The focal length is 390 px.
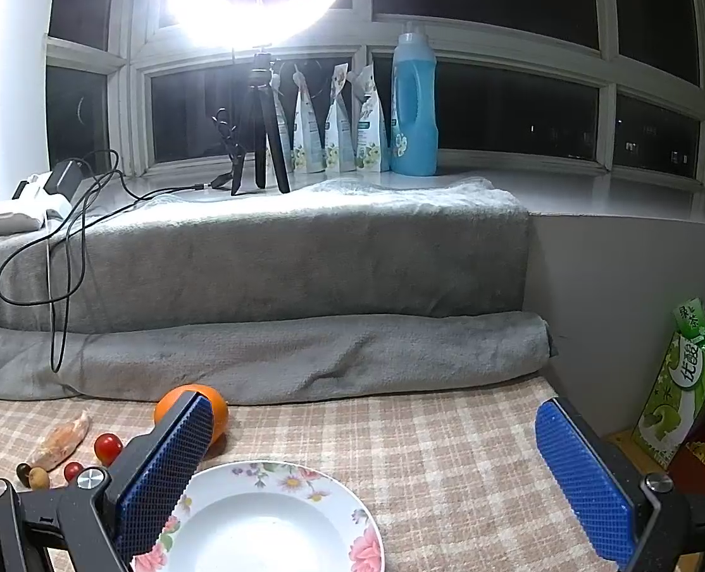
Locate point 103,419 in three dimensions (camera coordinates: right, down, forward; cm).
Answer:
(-29.1, 15.4, 36.6)

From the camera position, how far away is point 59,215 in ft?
1.435

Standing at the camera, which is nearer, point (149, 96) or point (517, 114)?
point (149, 96)

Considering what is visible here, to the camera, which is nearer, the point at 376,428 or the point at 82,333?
the point at 376,428

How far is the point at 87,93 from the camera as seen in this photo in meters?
0.795

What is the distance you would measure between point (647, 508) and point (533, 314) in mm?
409

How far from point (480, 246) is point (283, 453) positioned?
300mm

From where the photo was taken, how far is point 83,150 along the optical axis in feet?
2.726

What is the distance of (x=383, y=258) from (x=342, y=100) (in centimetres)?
45.3

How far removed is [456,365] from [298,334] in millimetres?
175

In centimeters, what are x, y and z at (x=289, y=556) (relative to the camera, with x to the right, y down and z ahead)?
(-4.9, 19.8, 23.3)

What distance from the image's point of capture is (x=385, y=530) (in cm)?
26.1

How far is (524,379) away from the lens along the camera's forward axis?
0.421 m

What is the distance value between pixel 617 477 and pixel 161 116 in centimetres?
130.7

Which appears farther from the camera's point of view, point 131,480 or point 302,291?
point 302,291

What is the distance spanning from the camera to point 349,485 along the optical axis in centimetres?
30.7

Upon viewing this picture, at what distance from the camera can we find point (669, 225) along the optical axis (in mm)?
433

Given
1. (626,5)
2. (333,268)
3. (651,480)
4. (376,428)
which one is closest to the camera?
(651,480)

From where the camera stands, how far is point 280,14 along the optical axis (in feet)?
1.394

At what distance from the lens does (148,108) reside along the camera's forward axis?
0.998 meters

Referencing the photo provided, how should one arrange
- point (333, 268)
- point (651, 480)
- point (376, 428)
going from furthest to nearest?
1. point (333, 268)
2. point (376, 428)
3. point (651, 480)

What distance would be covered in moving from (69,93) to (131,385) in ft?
2.696

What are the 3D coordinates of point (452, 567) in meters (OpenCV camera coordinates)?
(0.069, 0.205, 0.222)
